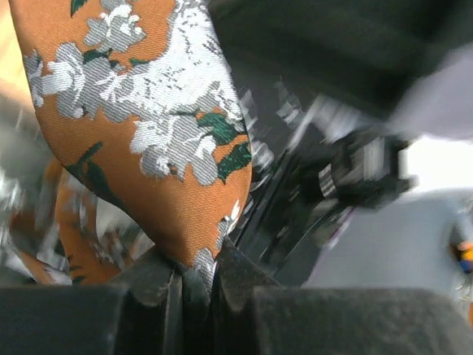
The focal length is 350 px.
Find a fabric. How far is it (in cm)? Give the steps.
Location: (136, 101)
Endpoints: (53, 151), (239, 105)
Apparent size = √((239 − 53)² + (151 − 105)²) = 192 px
Real size ≈ 5.1 cm
Distance = focal length × real size ÷ apparent size = 350 × 5.1 ÷ 192 = 9.3 cm
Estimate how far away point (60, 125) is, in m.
0.091
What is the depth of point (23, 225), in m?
0.308
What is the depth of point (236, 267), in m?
0.090
